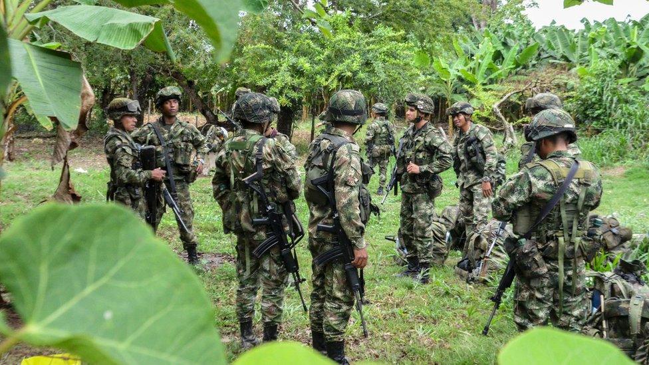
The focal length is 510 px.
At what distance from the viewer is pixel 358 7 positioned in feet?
37.6

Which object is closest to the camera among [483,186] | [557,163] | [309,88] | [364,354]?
[557,163]

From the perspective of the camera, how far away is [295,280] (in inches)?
156

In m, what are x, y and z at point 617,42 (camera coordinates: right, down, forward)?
(7.64, -3.66, 13.36)

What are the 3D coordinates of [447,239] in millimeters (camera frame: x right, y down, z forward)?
(1400, 645, 5844)

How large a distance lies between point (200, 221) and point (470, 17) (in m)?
18.1

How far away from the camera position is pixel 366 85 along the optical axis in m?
10.3

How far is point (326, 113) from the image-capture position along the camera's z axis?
3.59 m

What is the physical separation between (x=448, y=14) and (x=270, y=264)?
1017 cm

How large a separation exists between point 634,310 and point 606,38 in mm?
12786

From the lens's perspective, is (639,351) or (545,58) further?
(545,58)

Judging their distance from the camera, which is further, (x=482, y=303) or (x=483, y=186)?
(x=483, y=186)

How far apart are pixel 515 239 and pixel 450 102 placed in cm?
1157

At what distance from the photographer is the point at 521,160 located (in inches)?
220

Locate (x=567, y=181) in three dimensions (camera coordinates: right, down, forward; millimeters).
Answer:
(1451, -8, 3057)

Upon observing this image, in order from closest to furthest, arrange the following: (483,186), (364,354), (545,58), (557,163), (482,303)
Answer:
(557,163)
(364,354)
(482,303)
(483,186)
(545,58)

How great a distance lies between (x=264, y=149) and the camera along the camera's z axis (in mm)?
3502

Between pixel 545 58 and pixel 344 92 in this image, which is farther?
pixel 545 58

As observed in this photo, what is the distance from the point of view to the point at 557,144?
3221mm

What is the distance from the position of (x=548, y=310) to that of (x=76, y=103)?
10.2 feet

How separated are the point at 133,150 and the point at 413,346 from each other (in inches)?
118

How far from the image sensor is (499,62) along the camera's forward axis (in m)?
14.9

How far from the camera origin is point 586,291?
3547 mm
